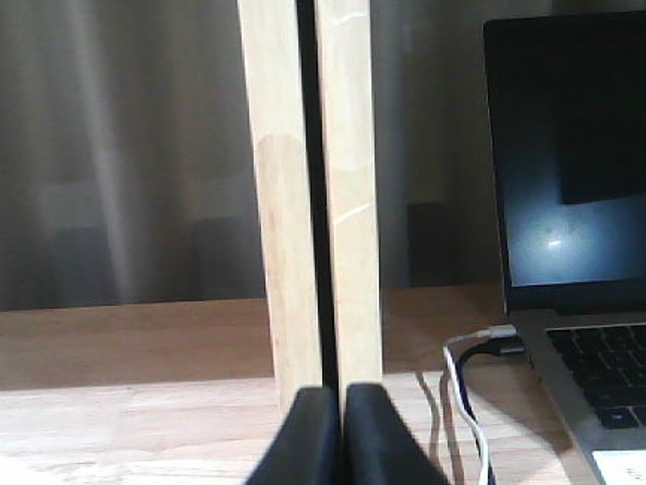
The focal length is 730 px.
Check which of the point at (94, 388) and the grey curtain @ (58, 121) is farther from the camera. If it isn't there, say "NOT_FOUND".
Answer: The farther one is the grey curtain @ (58, 121).
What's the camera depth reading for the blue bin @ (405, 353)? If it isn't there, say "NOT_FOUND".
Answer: NOT_FOUND
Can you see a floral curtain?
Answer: Nope.
